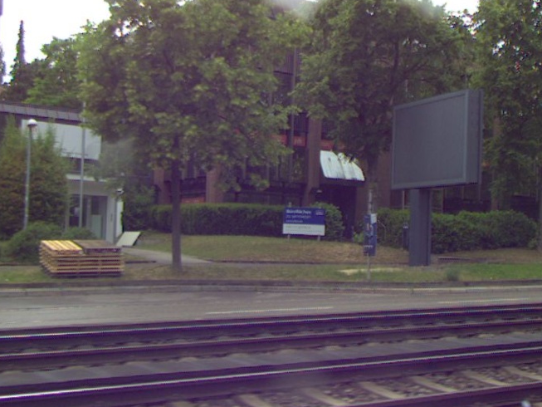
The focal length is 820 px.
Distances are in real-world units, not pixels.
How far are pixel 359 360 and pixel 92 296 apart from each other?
11.8 meters

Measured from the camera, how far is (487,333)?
10.3 m

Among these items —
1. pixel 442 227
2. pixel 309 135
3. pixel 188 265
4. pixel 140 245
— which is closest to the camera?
pixel 188 265

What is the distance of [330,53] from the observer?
29250mm

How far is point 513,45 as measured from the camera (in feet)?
113

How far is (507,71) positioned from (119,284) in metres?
20.0

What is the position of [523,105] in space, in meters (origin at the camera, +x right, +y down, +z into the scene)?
(10.51, -3.92, 34.67)

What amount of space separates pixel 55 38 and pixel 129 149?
2593 cm

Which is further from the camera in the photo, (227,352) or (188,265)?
(188,265)

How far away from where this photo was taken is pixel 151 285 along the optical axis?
2170cm

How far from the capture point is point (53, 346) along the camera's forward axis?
9.66 metres

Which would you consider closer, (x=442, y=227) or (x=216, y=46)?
(x=216, y=46)

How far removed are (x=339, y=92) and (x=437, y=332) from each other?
18.5m

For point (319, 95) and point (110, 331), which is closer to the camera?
point (110, 331)

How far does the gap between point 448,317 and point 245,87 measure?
38.3ft

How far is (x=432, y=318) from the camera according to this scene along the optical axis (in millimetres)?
13057

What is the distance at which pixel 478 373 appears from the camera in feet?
27.1

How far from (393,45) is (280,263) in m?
9.24

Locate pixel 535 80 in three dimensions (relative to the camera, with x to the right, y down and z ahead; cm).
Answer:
(1080, -485, 3404)

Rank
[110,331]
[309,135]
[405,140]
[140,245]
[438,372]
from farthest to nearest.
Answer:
[309,135], [140,245], [405,140], [110,331], [438,372]

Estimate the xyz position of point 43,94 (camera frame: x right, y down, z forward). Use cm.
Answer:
(-1258, -579, 4467)

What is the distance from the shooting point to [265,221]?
3588cm

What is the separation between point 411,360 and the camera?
27.6 ft
